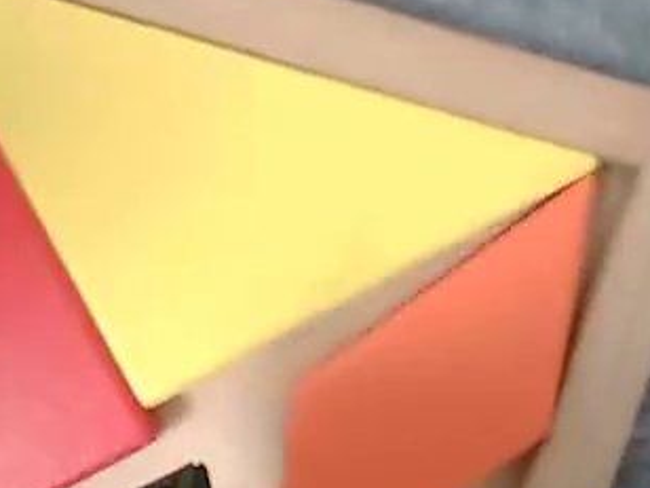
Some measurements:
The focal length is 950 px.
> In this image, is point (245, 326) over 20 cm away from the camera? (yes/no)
No
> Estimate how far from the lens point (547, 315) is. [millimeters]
About 127 mm
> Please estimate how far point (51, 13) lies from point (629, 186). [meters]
About 0.080 m
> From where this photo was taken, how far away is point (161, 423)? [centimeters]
About 13.5 cm
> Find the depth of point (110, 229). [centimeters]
About 12.8 cm
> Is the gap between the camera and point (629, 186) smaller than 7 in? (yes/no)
Yes
